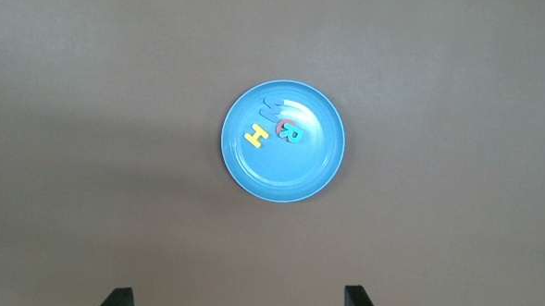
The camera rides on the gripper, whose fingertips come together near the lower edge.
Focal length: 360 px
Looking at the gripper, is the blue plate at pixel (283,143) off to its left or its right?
Should be right.
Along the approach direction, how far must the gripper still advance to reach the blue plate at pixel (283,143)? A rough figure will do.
That'd be 17in.
